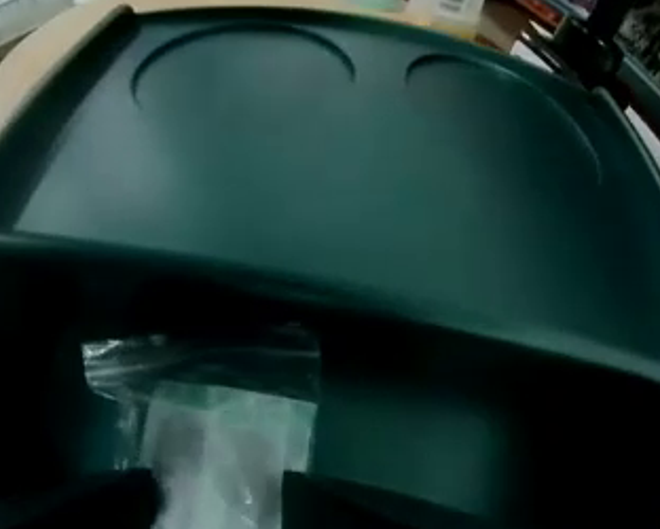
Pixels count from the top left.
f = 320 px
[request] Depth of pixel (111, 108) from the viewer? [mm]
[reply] around 108mm
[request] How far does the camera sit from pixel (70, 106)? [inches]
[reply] around 4.2in
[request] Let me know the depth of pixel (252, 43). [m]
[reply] around 0.140m
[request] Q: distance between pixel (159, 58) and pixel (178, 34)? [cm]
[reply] around 2.0cm
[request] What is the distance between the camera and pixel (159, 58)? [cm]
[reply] around 12.8cm
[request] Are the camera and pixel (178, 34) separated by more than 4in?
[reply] yes
